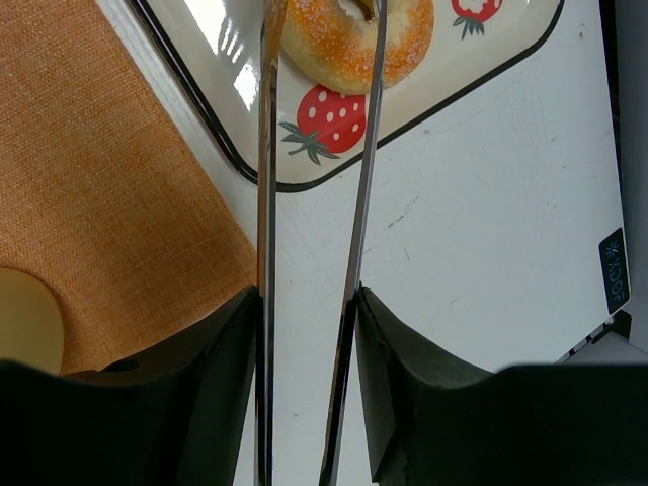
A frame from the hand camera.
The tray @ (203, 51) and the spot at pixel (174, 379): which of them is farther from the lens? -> The tray @ (203, 51)
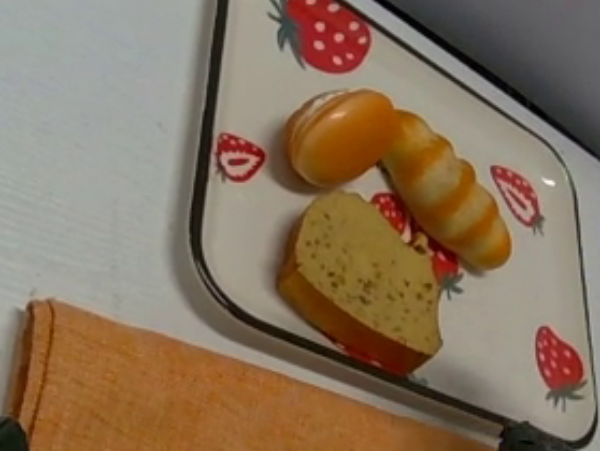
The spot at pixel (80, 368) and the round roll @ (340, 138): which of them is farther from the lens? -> The round roll @ (340, 138)
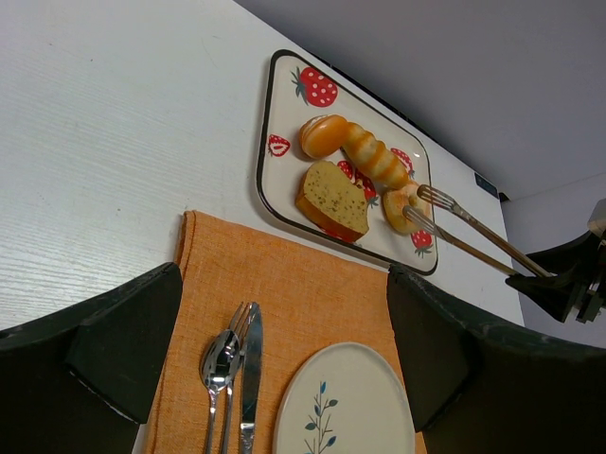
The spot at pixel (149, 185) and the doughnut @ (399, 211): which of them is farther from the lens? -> The doughnut @ (399, 211)
